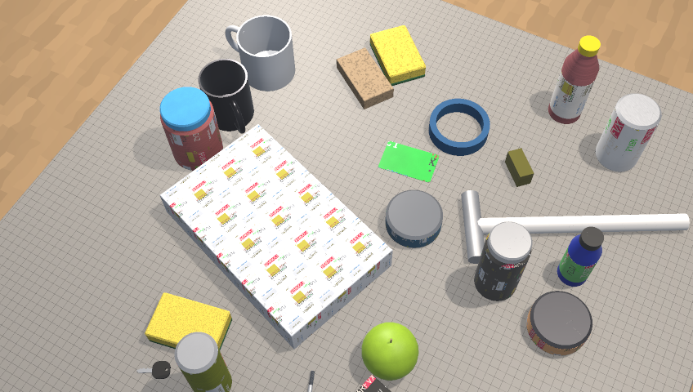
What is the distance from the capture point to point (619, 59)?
7.270 ft

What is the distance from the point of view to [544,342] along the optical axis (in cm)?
106.8

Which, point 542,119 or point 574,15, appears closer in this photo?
point 542,119

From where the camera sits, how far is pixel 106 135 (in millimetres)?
1285

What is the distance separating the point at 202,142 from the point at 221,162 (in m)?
0.04

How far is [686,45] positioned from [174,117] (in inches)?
65.35

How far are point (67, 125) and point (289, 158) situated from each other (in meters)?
1.15

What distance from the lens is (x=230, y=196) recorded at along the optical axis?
1.16 metres

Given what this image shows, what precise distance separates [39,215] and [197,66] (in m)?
0.36

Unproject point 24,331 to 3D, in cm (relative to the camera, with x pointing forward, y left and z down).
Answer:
(111.7, 45.6, 19.2)

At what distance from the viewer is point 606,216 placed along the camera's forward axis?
3.849 feet

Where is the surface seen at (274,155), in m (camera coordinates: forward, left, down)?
(1.199, 0.110, -0.062)

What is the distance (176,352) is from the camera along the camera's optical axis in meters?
0.96

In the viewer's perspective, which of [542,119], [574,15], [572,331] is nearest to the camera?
[572,331]

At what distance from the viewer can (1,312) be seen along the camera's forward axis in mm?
1132

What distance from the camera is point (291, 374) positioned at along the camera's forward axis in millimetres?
1081

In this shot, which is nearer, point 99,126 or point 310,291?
point 310,291
